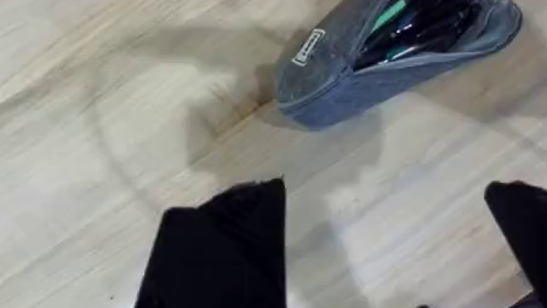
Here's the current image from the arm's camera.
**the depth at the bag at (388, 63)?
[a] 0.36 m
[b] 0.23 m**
[a]

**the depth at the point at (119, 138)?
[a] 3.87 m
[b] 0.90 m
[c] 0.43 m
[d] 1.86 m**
[c]

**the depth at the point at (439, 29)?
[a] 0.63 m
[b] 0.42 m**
[b]

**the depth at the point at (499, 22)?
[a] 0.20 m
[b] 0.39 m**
[b]

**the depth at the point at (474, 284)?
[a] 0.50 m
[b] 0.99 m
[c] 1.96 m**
[a]

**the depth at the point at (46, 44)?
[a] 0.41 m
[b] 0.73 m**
[a]

